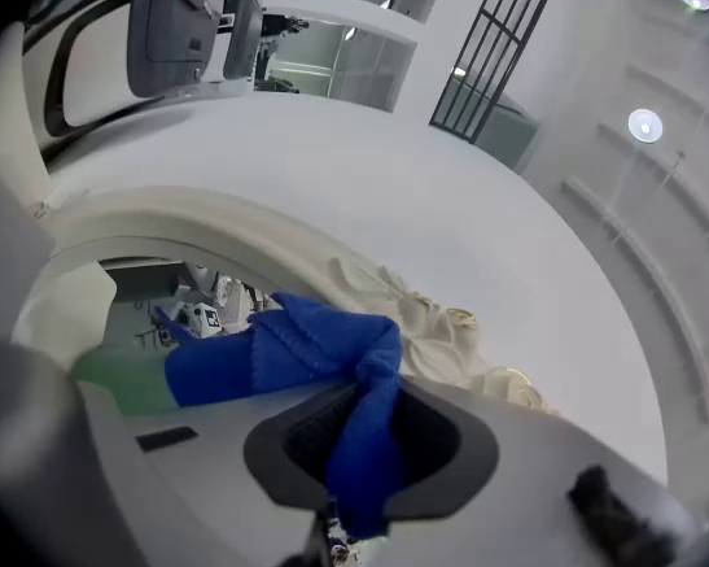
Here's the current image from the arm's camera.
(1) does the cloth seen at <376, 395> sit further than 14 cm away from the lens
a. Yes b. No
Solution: b
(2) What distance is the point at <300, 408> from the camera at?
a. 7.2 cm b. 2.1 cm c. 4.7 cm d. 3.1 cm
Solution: a
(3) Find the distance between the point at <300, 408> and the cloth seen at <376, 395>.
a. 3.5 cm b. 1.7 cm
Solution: a
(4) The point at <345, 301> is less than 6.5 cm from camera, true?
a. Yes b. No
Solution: b
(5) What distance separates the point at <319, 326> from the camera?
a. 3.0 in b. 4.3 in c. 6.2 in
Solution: b
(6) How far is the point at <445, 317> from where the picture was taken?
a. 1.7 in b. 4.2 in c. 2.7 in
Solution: b
